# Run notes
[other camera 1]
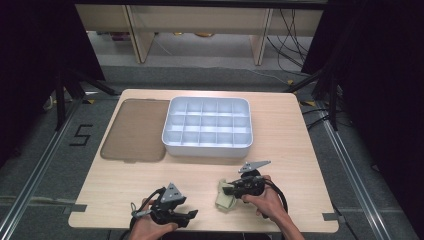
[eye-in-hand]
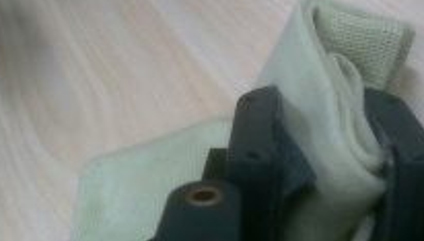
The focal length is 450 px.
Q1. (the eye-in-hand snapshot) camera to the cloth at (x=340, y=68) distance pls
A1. 9.2 cm

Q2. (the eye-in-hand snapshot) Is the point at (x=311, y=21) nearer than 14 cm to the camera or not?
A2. Yes

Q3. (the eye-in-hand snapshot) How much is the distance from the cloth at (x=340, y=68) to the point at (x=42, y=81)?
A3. 13.0 cm

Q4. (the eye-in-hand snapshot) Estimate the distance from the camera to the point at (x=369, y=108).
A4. 8.5 cm

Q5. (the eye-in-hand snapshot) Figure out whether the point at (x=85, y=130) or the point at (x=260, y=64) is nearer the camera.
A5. The point at (x=260, y=64)

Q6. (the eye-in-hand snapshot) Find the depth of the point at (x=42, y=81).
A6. 18.4 cm

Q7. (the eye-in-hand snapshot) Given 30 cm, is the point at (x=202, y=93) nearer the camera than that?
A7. Yes

